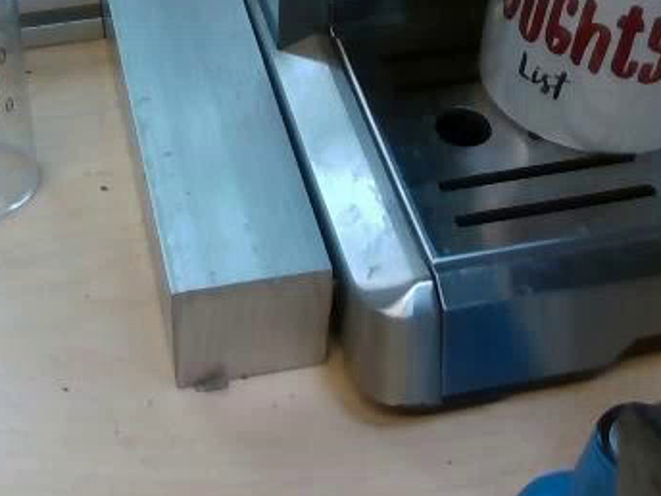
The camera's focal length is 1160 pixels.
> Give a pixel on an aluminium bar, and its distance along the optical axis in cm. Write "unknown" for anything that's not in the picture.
(204, 148), 38.3 cm
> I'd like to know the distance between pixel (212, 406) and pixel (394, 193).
Best guess: 9.1 cm.
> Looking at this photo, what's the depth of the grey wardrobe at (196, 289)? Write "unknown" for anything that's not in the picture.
unknown
